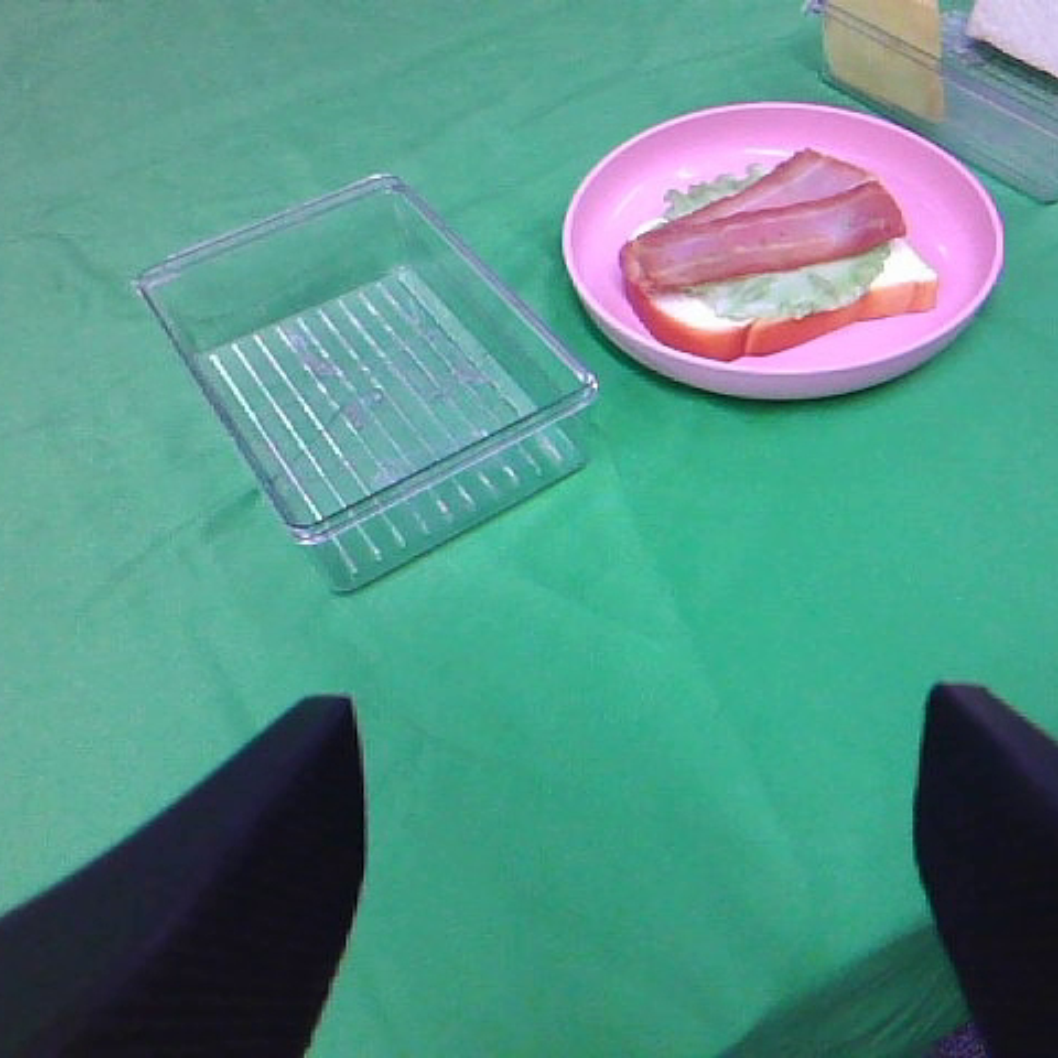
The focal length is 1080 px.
how wide would u say the sandwich near <759, 263> is
a: 138 millimetres b: 63 millimetres c: 29 millimetres
Answer: a
how far away is the bacon near <679, 254> from the camera in this shot
a: 132 millimetres b: 261 millimetres c: 516 millimetres
Answer: c
Compute the depth of the sandwich near <759, 263> in camera coordinates.
a: 1453 millimetres b: 862 millimetres c: 511 millimetres d: 2450 millimetres
Answer: c
How long is the bacon near <679, 254> from one end to the other?
a: 136 millimetres b: 243 millimetres
Answer: a
